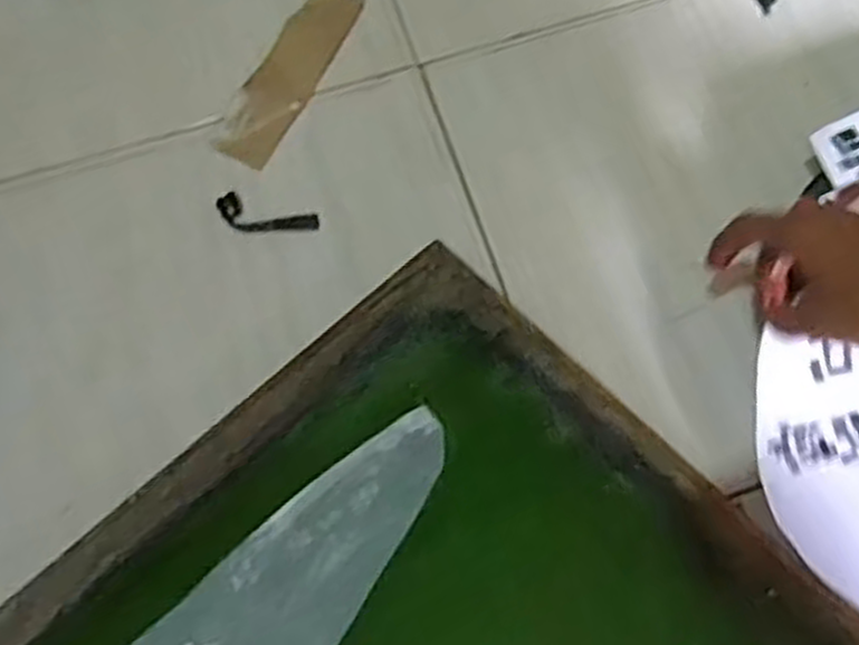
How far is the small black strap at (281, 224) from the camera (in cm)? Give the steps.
Edge pixels: (215, 202), (318, 231)
True size: about 7.9 cm
Size in the image = sqrt((318 - 215)^2 + (231 - 202)^2) = 107 px
Focal length: about 890 px
Depth = focal length * true size / size in the image = 890 * 7.9 / 107 = 65.7 cm
